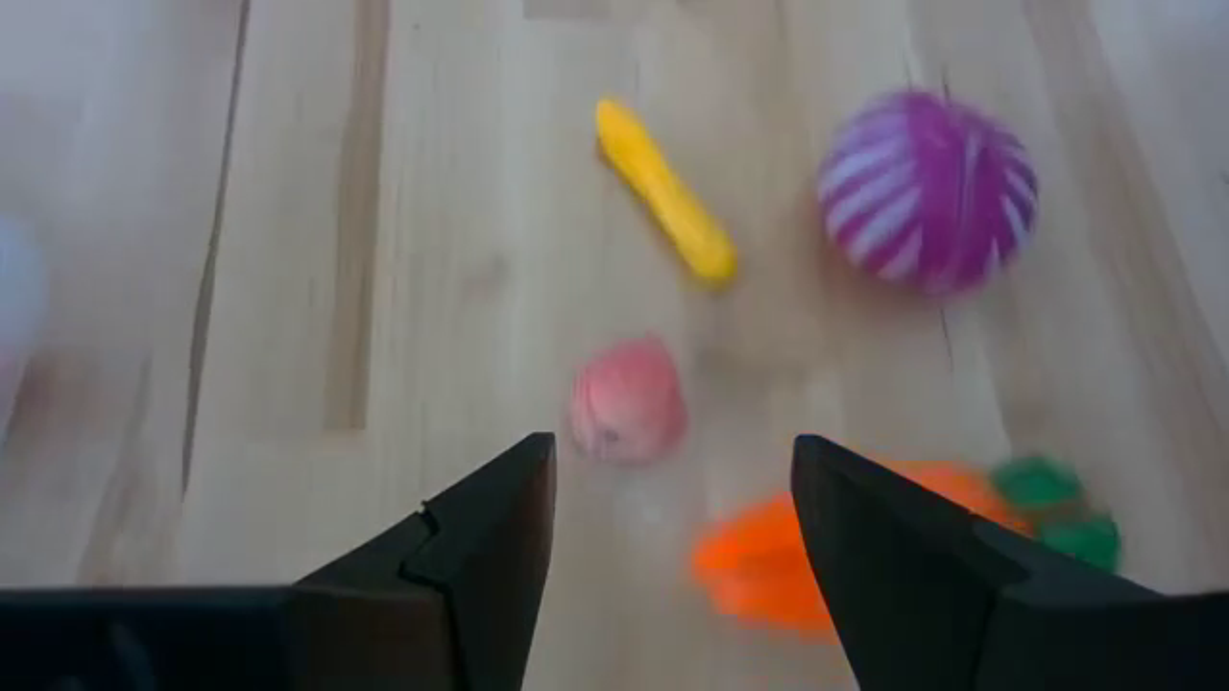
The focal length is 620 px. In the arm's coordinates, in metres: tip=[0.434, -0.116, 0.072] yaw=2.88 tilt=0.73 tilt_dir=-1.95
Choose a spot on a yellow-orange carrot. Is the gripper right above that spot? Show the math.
Yellow-orange carrot: at (661, 192)
Going straight down, the gripper lands at: (640, 504)
Error right in the picture ≈ 0.005 m
Error up in the picture ≈ 0.084 m
Picture right, in the arm's axes = (cos(yaw), sin(yaw)) = (cos(2.88), sin(2.88)) = (-0.966, 0.259)
Picture up, in the arm's axes = (-sin(yaw), cos(yaw)) = (-0.259, -0.966)
Move = error right × picture right + error up × picture up = 0.005 × (-0.966, 0.259) + 0.084 × (-0.259, -0.966) = (-0.027, -0.080) m
Target = tip + move = (0.434, -0.116) + (-0.027, -0.080) = (0.407, -0.196) m
Distance to move = √((-0.027)² + (-0.080)²) = 0.084 m
Lined up (within 0.02 m)? 0.084 ≥ 0.02, so no
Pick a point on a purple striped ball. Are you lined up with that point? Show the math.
Purple striped ball: at (928, 189)
Going straight down, the gripper lands at: (640, 504)
Error right in the picture ≈ 0.067 m
Error up in the picture ≈ 0.069 m
Picture right, in the arm's axes = (cos(yaw), sin(yaw)) = (cos(2.88), sin(2.88)) = (-0.966, 0.259)
Picture up, in the arm's axes = (-sin(yaw), cos(yaw)) = (-0.259, -0.966)
Move = error right × picture right + error up × picture up = 0.067 × (-0.966, 0.259) + 0.069 × (-0.259, -0.966) = (-0.083, -0.049) m
Target = tip + move = (0.434, -0.116) + (-0.083, -0.049) = (0.351, -0.165) m
Distance to move = √((-0.083)² + (-0.049)²) = 0.096 m
Lined up (within 0.02 m)? 0.096 ≥ 0.02, so no
